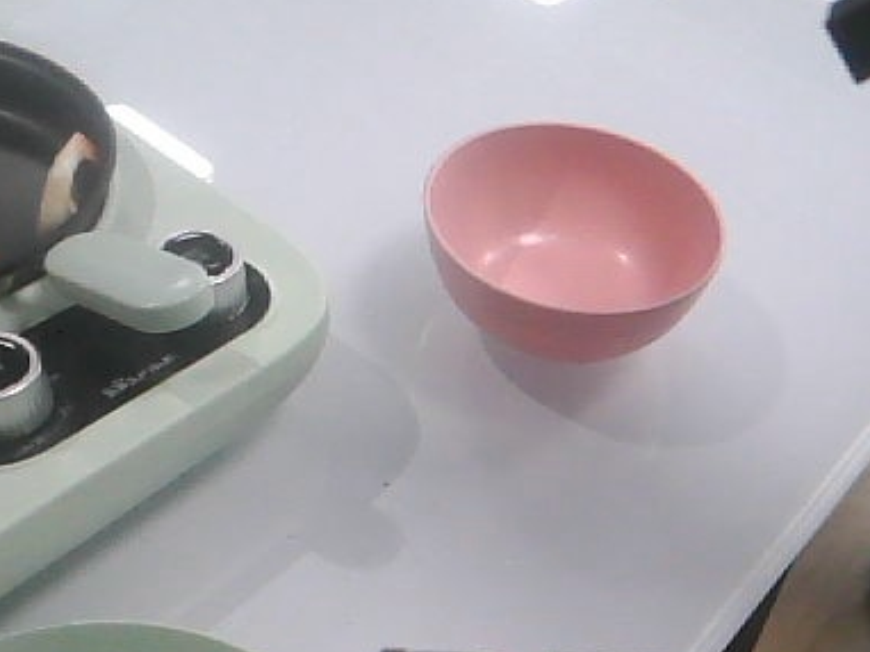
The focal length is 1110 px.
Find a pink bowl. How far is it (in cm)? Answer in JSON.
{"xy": [577, 242], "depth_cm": 55.1}
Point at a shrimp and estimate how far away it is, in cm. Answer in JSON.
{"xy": [60, 204], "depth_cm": 42.1}
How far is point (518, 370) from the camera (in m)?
0.512
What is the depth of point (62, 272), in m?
0.374
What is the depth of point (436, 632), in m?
0.418
